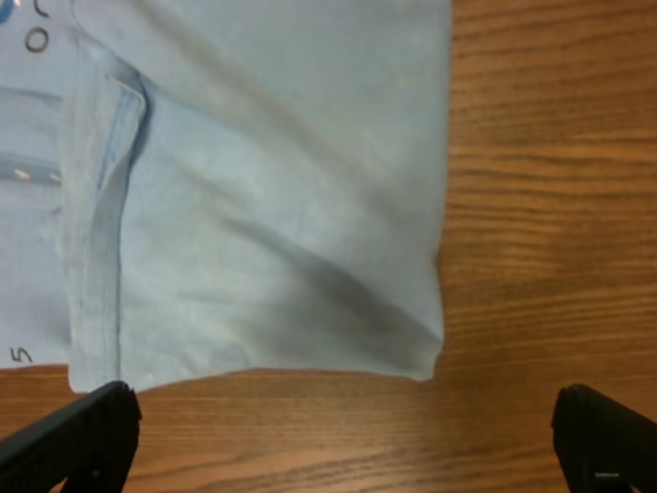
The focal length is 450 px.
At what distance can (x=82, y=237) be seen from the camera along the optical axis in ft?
0.81

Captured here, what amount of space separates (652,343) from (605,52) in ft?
0.50

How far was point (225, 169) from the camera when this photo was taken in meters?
0.24

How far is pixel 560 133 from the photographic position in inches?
8.77

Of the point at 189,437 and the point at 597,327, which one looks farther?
the point at 189,437

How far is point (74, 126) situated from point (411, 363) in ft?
0.73

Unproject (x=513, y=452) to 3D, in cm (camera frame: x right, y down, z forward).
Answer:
(10.1, 11.2, 23.7)

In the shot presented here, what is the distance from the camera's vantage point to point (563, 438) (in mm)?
91

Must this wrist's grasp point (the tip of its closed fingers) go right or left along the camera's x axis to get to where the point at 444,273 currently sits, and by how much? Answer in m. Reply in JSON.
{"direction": "right", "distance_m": 0.058}

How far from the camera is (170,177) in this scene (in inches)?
9.45

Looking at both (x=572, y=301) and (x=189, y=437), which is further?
(x=189, y=437)

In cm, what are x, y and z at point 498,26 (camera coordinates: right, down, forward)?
(8.7, -11.2, 22.1)

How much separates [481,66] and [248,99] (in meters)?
0.12

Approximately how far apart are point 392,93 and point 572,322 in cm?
15.3

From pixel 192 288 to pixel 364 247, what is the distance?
3.77 inches

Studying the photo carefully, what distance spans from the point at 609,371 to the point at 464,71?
0.18 metres

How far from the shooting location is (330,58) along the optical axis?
22.9 centimetres

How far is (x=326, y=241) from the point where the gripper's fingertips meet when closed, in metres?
0.15

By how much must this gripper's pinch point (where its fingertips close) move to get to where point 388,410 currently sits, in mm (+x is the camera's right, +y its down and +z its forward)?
(29, 55, 146)

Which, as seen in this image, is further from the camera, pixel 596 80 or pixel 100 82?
pixel 100 82

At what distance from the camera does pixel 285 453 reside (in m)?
0.25

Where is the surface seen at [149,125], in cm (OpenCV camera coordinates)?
(-9.5, -6.5, 23.9)

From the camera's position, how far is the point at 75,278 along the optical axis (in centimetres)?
24.7

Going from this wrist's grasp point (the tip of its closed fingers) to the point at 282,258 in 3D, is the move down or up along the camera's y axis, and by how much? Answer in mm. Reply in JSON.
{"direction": "up", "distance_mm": 28}

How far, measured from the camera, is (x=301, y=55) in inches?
9.06
